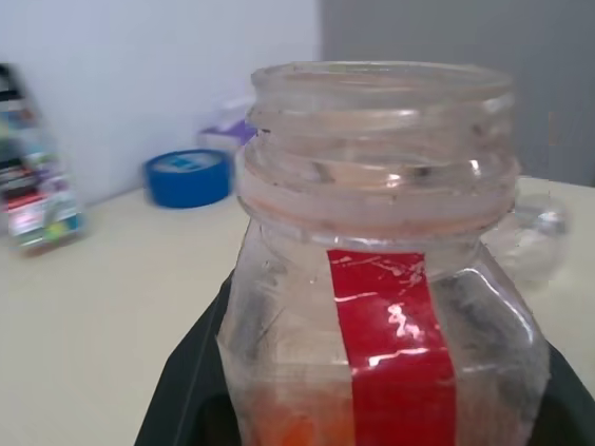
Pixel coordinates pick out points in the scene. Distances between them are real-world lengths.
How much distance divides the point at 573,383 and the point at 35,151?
1.674 ft

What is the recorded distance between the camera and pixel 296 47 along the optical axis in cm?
77.5

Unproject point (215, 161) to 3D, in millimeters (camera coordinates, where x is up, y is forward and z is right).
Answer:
(82, 564, -108)

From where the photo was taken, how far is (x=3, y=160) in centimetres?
42.8

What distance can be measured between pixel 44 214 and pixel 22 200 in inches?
0.92

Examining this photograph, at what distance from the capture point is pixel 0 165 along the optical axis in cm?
42.6

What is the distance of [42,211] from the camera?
43.9 cm

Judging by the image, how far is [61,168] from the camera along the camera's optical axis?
45.9cm

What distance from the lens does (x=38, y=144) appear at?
1.483ft

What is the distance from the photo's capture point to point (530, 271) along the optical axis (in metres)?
0.33

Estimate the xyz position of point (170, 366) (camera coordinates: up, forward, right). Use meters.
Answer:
(-0.023, 0.068, -0.021)

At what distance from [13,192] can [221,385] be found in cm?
45.9

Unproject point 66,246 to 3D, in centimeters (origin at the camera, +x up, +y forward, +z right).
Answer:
(-2.6, 46.1, -25.1)

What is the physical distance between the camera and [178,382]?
6.4 centimetres

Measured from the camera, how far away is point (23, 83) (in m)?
0.47
